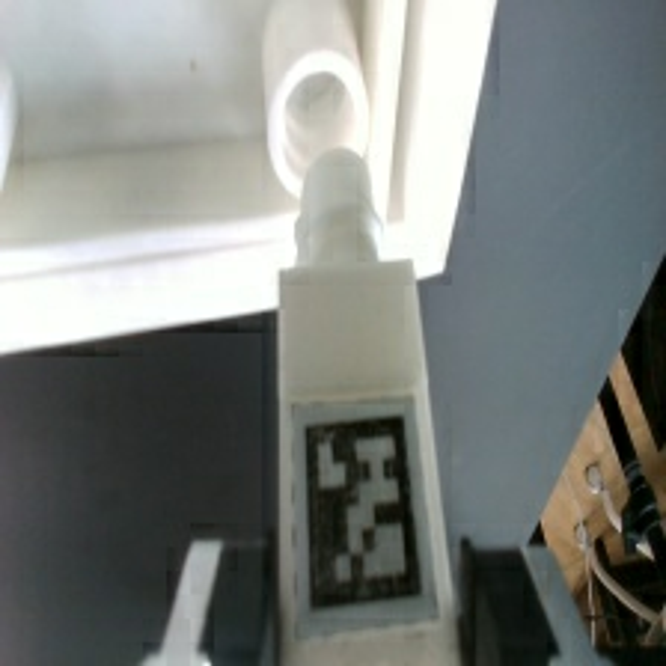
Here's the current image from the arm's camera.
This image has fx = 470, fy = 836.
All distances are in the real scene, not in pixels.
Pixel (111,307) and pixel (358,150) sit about 9.4 cm from each other.
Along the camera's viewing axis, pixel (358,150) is 15.6 cm out.
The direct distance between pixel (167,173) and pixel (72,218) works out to 3.2 cm.
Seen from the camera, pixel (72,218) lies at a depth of 16.0 cm.
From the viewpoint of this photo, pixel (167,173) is 17.0 cm away.
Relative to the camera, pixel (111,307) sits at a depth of 16.9 cm.
